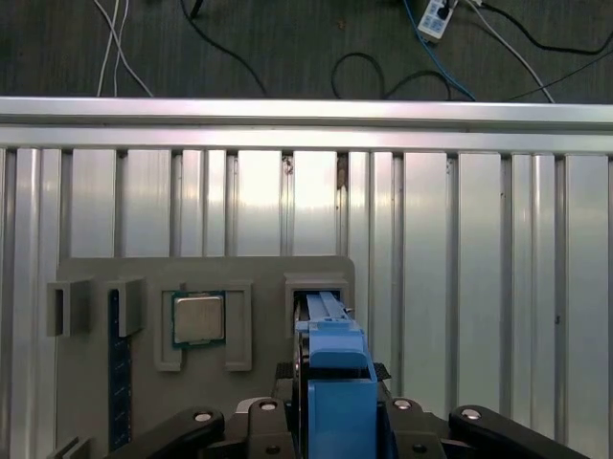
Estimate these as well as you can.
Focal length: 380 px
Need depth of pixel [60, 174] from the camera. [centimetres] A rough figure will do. 27cm.
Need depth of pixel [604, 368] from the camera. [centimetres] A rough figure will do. 27cm.
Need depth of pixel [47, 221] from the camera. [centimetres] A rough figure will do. 27cm.
